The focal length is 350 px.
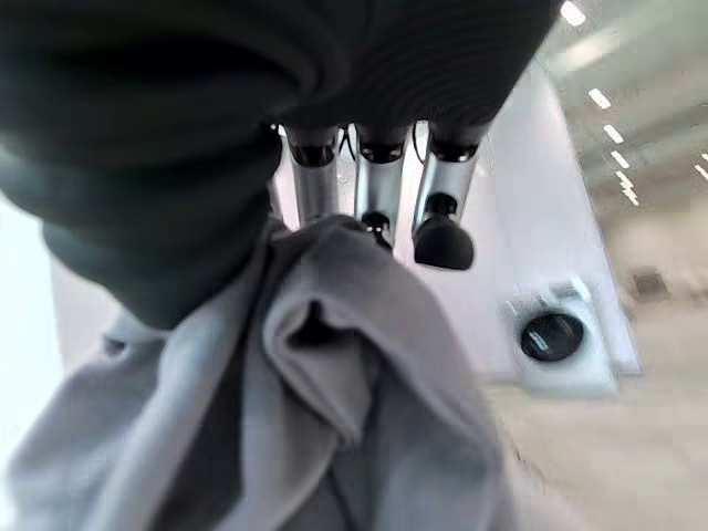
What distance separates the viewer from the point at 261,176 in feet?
0.21

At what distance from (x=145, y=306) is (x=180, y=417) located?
0.072ft

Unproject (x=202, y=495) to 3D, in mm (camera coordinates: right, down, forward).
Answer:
(-25, 39, 64)

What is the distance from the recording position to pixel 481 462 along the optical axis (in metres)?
0.07

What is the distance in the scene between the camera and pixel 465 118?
0.279ft

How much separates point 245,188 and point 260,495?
0.06 metres

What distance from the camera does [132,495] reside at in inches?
2.42

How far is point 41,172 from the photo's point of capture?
0.05 m

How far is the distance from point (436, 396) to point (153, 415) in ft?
0.18

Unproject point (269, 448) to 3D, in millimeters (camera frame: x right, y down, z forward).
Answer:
(-13, 31, 66)

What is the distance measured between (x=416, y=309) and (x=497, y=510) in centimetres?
3.9

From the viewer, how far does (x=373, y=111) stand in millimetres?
78

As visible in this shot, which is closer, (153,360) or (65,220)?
(65,220)

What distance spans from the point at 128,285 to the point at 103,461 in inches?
1.46

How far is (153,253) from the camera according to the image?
0.06 metres

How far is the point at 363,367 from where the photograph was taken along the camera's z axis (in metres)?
0.07

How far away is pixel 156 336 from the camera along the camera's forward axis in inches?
3.02

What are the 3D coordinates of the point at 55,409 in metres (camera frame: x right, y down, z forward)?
(-0.061, 0.028, 0.076)
